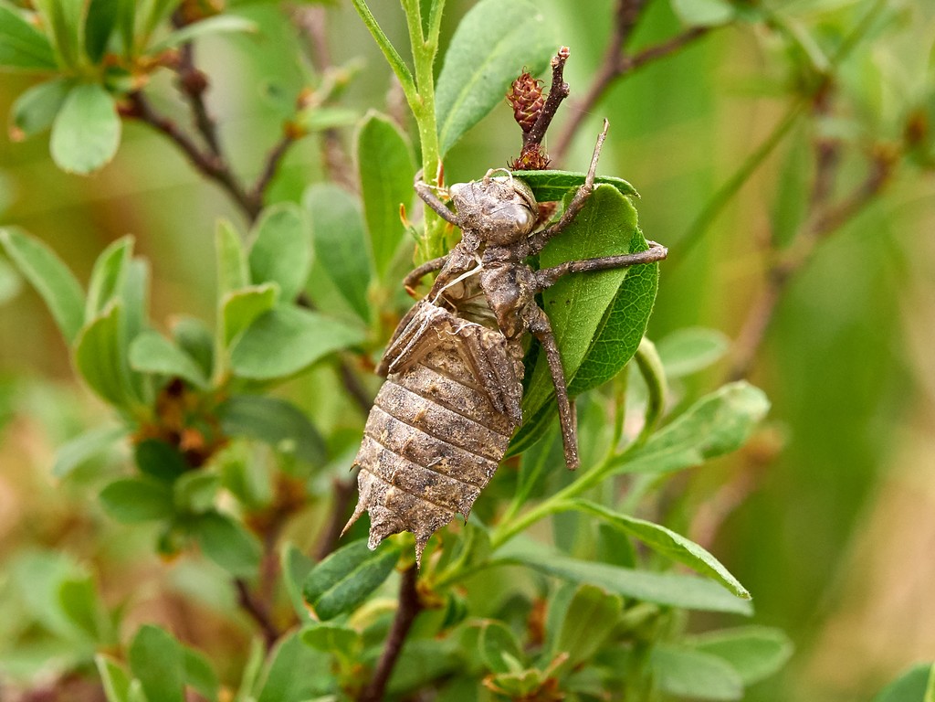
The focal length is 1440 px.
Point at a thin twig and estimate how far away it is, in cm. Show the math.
Location: (195, 154)
Endpoints: (129, 94), (259, 211)
Size in pixels = √((259 - 129)² + (211 - 94)²) = 175 px
True size ≈ 1.2 cm
Depth = focal length · true size / size in pixels = 1440 · 1.2 / 175 = 9.9 cm
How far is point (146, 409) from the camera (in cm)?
9.3
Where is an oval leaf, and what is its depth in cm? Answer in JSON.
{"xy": [666, 545], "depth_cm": 7.2}
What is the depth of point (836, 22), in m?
0.118
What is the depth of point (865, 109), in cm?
11.8
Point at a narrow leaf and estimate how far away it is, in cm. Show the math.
Location: (637, 582)
Endpoints: (505, 558), (751, 609)
Size in pixels = √((751 - 505)² + (609 - 558)²) = 251 px
True size ≈ 1.4 cm
Depth = focal length · true size / size in pixels = 1440 · 1.4 / 251 = 8.0 cm
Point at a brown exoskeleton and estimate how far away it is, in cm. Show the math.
Location: (468, 361)
Endpoints: (375, 545), (603, 132)
Size in pixels = √((603 - 375)² + (545 - 132)²) = 472 px
True size ≈ 2.6 cm
Depth = focal length · true size / size in pixels = 1440 · 2.6 / 472 = 7.9 cm
